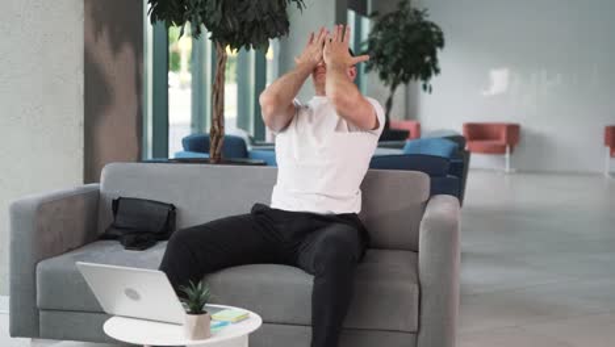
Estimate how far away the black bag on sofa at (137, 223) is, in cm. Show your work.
Endpoints: (105, 229), (174, 229)
Real size ~ 34.1 cm
Size in pixels = 174 - 105 = 69 px
Focal length ~ 910 px
Depth = focal length * real size / size in pixels = 910 * 34.1 / 69 = 449.7 cm
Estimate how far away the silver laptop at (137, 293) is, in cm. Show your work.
Endpoints: (76, 263), (184, 323)
Real size ~ 38.9 cm
Size in pixels = sqrt((184 - 76)**2 + (323 - 263)**2) = 124 px
Depth = focal length * real size / size in pixels = 910 * 38.9 / 124 = 285.5 cm
